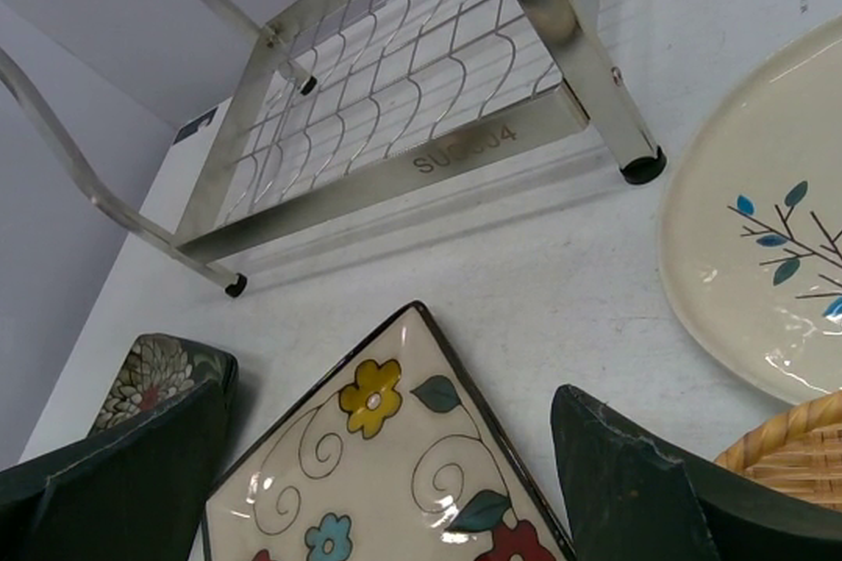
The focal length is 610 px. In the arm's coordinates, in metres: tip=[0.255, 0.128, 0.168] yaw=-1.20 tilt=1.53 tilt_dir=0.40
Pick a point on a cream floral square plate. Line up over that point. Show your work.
Cream floral square plate: at (389, 555)
Where the gripper would land: (627, 544)
Offset right in the picture ~ -0.122 m
Offset up in the picture ~ 0.017 m
Picture right, in the arm's axes = (cos(yaw), sin(yaw)) = (cos(-1.20), sin(-1.20)) = (0.362, -0.932)
Picture up, in the arm's axes = (-sin(yaw), cos(yaw)) = (0.932, 0.362)
Move = offset right * picture right + offset up * picture up = -0.122 * (0.362, -0.932) + 0.017 * (0.932, 0.362) = (-0.028, 0.120) m
New position = tip + move = (0.255, 0.128) + (-0.028, 0.120) = (0.227, 0.248) m
Length of the move = sqrt((-0.028)**2 + 0.120**2) = 0.123 m
Lined up to begin with (within 0.02 m)? 0.123 >= 0.02, so no
